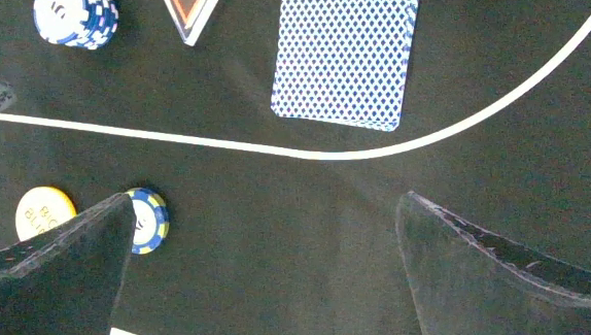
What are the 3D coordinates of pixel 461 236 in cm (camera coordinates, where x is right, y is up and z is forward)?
(3.8, -1.6, 10.6)

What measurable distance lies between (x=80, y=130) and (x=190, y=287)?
0.128 meters

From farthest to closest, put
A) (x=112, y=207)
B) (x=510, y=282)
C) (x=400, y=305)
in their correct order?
(x=400, y=305) → (x=112, y=207) → (x=510, y=282)

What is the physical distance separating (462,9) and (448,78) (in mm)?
35

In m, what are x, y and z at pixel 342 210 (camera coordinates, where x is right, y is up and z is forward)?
(0.025, -0.023, 0.246)

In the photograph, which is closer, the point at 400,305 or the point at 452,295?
the point at 452,295

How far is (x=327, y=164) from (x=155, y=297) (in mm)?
141

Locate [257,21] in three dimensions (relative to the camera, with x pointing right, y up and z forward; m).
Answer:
(-0.022, 0.084, 0.251)

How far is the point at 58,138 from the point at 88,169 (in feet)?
0.108

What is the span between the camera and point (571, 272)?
86 millimetres

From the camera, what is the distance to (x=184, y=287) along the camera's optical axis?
0.275m

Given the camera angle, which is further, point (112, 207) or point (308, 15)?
point (308, 15)

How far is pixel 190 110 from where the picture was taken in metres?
0.266

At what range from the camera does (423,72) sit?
0.230m

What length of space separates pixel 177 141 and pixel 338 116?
0.345ft

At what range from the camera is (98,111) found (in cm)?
28.4

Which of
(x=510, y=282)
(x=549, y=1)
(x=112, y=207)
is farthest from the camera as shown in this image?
(x=549, y=1)

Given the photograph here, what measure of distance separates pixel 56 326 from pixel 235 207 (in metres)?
0.169

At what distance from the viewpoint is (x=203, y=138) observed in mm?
265

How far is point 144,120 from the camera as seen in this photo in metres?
0.275

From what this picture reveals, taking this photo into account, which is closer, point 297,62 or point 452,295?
point 452,295

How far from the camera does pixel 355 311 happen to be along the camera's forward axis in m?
0.248

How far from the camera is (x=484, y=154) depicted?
225mm
